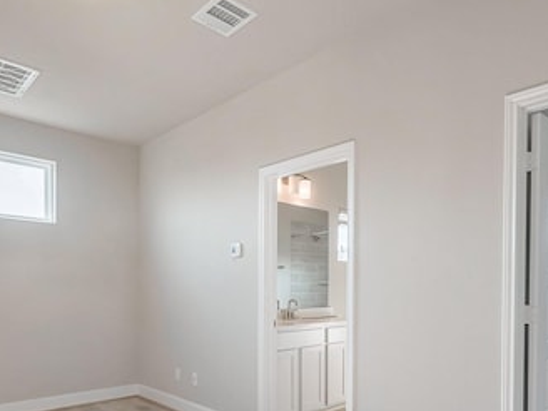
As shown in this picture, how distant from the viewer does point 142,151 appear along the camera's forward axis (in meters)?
5.39

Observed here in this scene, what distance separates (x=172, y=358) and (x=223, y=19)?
329cm

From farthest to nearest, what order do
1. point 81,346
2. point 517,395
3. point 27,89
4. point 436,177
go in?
point 81,346 > point 27,89 > point 436,177 > point 517,395

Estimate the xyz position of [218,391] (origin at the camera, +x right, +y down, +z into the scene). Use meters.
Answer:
(-0.52, 1.76, 3.83)

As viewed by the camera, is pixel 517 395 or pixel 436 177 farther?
pixel 436 177

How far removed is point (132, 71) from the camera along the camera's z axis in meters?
3.61

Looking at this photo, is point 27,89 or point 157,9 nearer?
point 157,9

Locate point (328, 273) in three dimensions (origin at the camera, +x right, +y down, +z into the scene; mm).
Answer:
(641, 819, 4916)

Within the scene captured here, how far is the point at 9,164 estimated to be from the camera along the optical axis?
4.59 m

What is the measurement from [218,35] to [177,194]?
2017 millimetres

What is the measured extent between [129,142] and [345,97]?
10.3 ft

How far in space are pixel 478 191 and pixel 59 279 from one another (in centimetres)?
423

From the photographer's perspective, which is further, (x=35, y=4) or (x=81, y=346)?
(x=81, y=346)

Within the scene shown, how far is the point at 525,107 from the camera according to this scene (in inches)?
88.2

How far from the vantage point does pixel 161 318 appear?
4.72 m

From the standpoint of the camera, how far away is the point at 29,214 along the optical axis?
182 inches

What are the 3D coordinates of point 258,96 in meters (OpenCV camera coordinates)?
(-0.12, -0.89, 3.81)

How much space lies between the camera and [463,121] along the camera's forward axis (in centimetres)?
244

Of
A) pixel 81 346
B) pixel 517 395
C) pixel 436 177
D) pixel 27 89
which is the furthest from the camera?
pixel 81 346

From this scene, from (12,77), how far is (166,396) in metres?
3.30

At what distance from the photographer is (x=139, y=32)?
308 centimetres

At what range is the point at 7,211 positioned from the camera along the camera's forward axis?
4.48 m

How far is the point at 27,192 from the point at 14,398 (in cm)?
209
